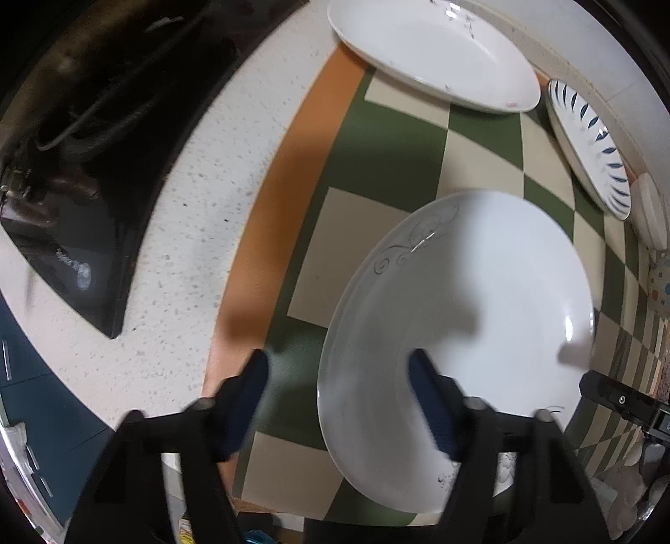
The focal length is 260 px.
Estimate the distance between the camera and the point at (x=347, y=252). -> 16.1 centimeters
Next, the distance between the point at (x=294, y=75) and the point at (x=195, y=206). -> 13.7 centimeters
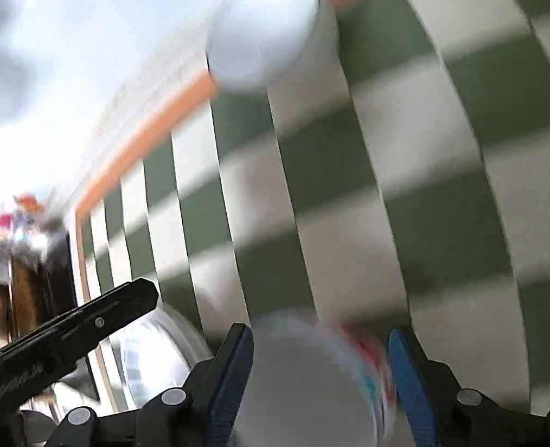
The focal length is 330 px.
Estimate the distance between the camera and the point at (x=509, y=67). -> 17.5 centimeters
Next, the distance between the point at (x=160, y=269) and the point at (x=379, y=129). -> 31.6 centimeters
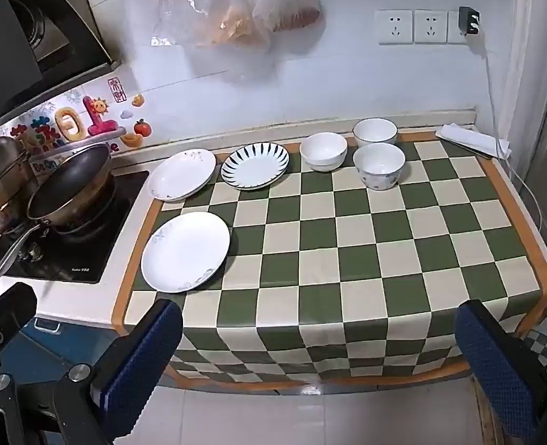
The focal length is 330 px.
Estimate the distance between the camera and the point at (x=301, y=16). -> 64.3 centimeters
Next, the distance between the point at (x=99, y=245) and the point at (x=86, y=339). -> 29.3 centimeters
